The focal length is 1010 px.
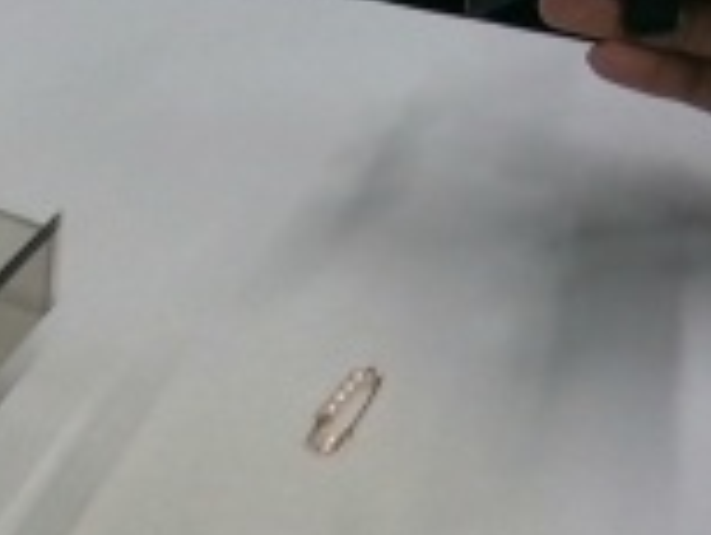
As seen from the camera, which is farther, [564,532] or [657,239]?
[657,239]

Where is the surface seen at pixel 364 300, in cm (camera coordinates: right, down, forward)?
(0.2, 1.1, 34.1)

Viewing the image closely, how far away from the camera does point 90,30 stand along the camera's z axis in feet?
1.588

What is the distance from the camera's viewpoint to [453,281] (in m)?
0.358

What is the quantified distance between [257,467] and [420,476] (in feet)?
0.146

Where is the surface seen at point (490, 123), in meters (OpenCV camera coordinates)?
(0.057, -0.063, 0.461)

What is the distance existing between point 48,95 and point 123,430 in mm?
203

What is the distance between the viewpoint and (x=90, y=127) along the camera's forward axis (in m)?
0.406

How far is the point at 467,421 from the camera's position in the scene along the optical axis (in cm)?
30.1

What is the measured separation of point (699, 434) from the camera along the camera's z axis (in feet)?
1.027

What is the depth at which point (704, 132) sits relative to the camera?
480mm

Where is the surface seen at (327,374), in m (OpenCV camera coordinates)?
(-0.009, 0.032, 0.308)

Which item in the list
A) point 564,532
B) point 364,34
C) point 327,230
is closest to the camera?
point 564,532

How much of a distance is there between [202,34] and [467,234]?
190 millimetres

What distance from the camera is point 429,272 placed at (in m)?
0.359

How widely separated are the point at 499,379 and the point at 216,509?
0.104 m

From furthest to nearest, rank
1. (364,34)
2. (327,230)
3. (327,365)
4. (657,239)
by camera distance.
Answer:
1. (364,34)
2. (657,239)
3. (327,230)
4. (327,365)

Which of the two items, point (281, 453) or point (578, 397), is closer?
point (281, 453)

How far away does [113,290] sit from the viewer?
0.322 metres

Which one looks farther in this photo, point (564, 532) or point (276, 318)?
point (276, 318)

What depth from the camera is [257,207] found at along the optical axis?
0.377m

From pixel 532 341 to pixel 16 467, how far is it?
0.554 ft

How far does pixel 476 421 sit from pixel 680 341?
88 millimetres
